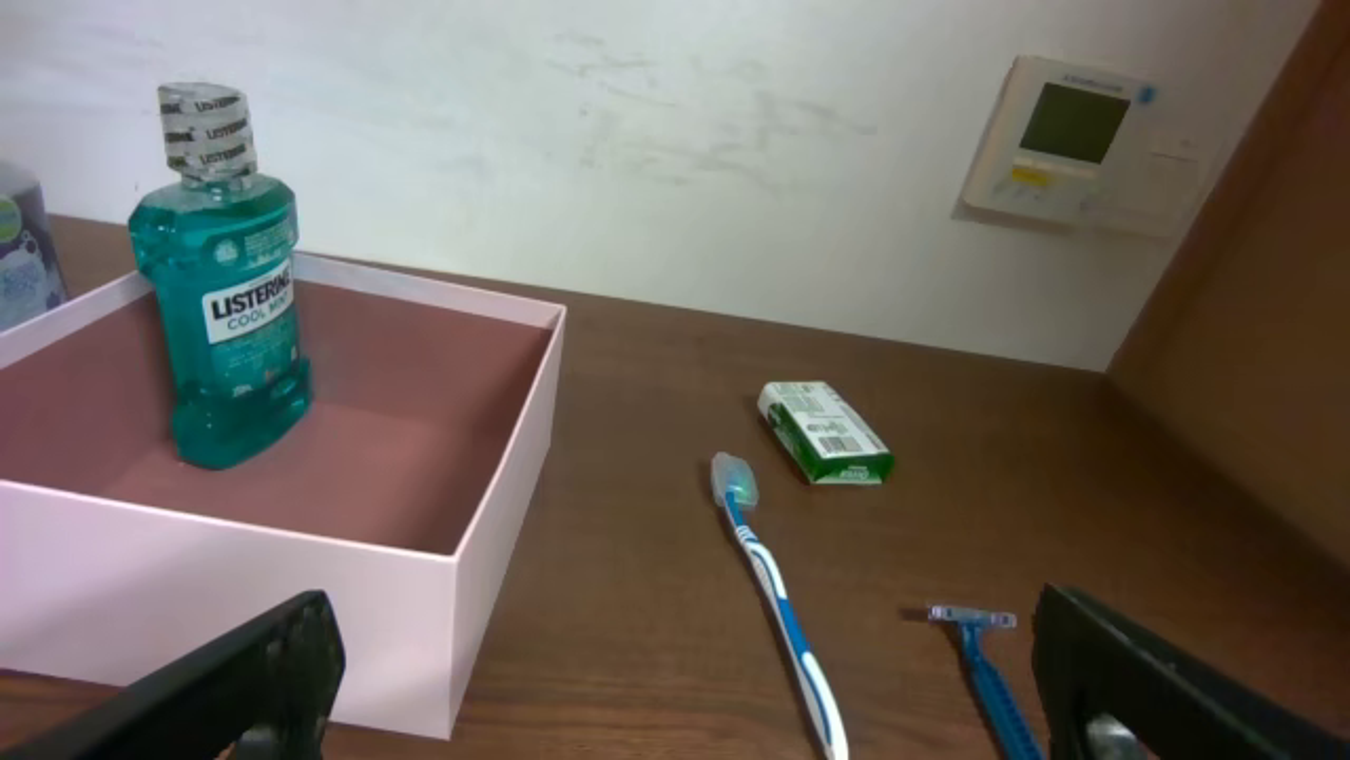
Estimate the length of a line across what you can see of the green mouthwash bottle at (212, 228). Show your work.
Real size ≈ 17.3 cm
Opposite edges: (200, 84), (233, 463)
Size in the image = √((233 − 200)² + (463 − 84)²) = 380 px
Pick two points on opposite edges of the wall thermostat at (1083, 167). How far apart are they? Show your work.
Real size ≈ 12.7 cm
Opposite edges: (1072, 223), (1104, 72)
Size in the image = √((1104 − 1072)² + (223 − 72)²) = 154 px
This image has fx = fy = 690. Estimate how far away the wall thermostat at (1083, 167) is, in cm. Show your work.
Distance = focal length × real size ÷ size in the image = 690 × 12.7 ÷ 154 = 56.9 cm
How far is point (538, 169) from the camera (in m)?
0.568
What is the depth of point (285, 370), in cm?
35.0
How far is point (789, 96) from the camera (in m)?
0.552
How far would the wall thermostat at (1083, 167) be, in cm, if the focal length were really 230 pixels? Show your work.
Distance = focal length × real size ÷ size in the image = 230 × 12.7 ÷ 154 = 19.0 cm
